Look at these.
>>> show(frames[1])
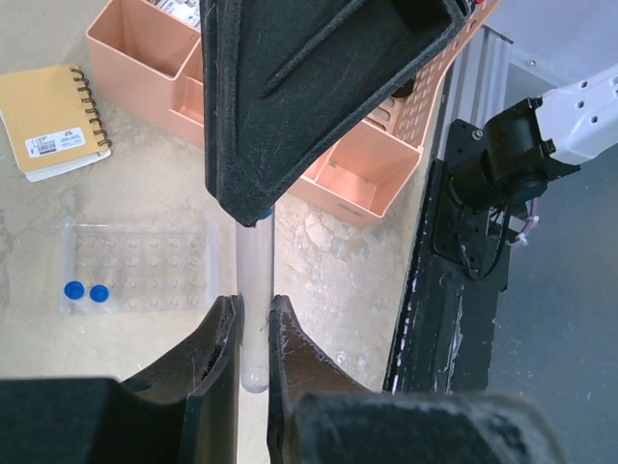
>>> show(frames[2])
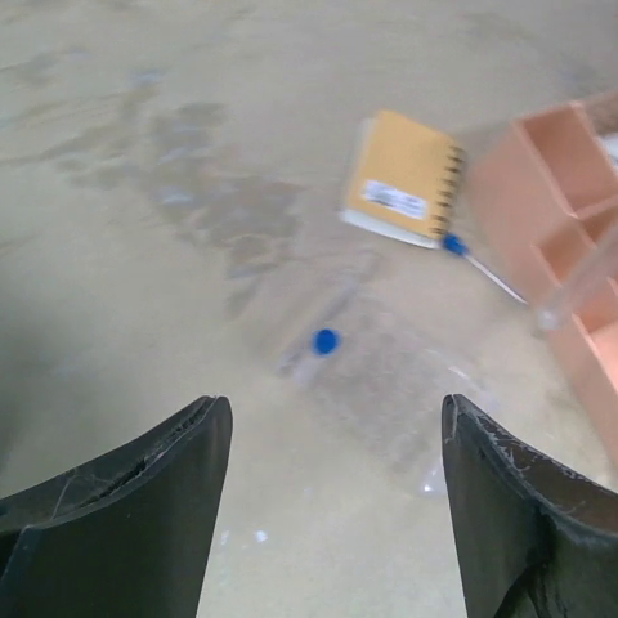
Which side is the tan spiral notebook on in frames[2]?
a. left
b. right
b
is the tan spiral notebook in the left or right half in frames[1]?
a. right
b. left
b
